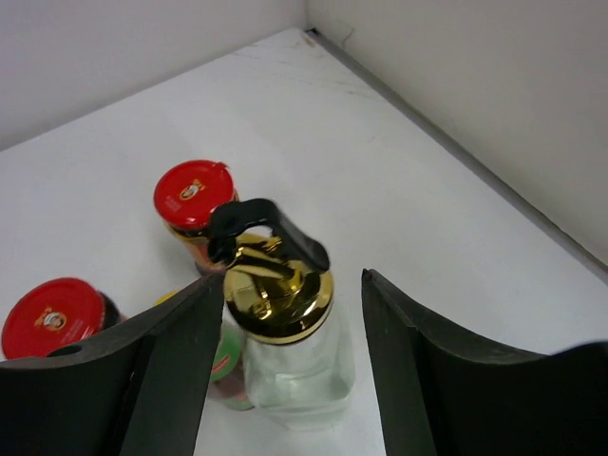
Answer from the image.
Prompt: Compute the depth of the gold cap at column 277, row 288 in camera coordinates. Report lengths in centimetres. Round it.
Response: 10 centimetres or so.

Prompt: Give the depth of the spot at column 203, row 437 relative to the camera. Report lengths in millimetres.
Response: Close to 326 millimetres.

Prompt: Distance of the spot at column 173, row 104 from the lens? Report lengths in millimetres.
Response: I'd estimate 556 millimetres.

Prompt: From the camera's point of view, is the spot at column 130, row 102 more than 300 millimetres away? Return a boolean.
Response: true

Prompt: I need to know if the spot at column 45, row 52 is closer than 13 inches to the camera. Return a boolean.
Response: false

